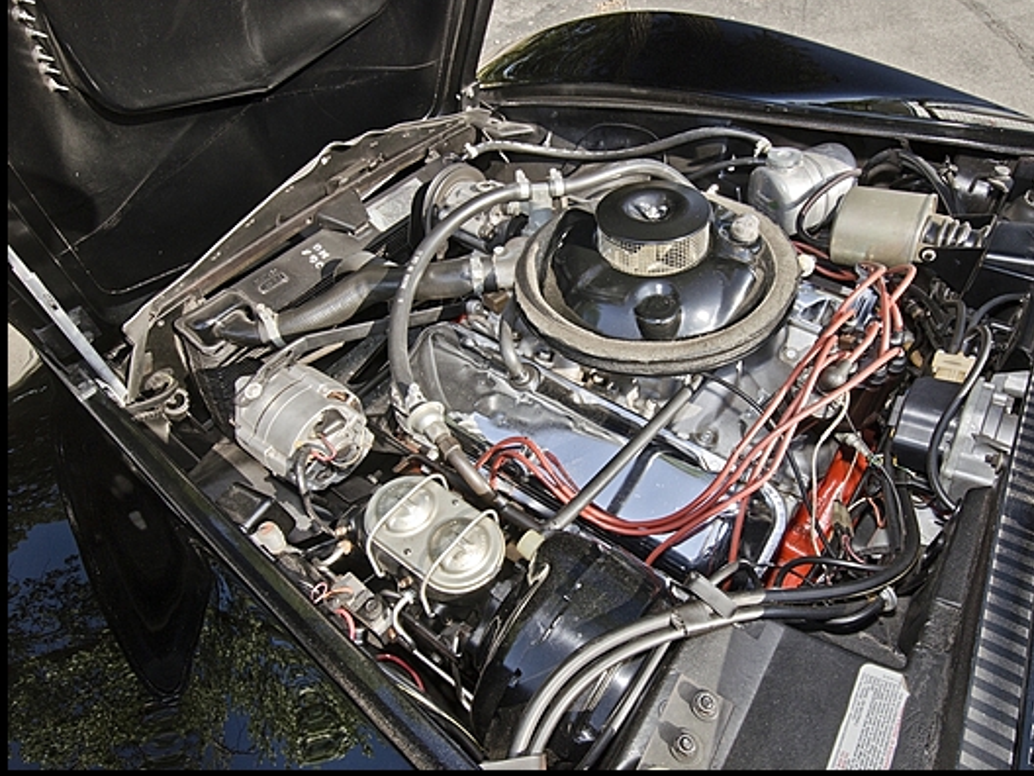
The distance from the camera to the black wire at (950, 416) comes out to one hundred fifty-six centimetres.
In this image, the depth of pixel (57, 320) is roughly one hundred seventy-four centimetres.
Pixel (132, 204) has a depth from the camera of one hundred eighty-five centimetres.
Pixel (20, 416) and pixel (807, 387) differ in depth, and the closer of them is pixel (807, 387).
